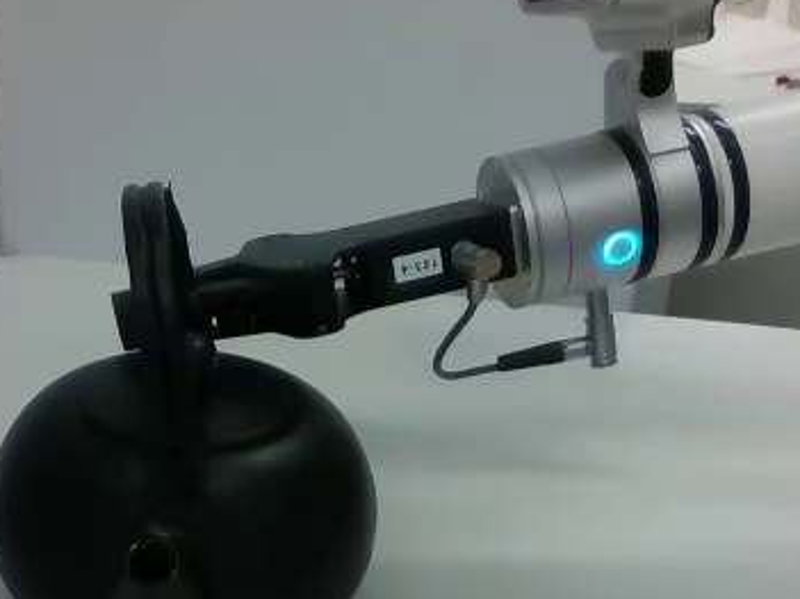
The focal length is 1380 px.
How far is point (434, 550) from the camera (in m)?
0.554
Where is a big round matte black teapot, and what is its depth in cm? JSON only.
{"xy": [181, 502], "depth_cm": 41.9}
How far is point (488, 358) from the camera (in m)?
0.740
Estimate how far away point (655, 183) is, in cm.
46.6
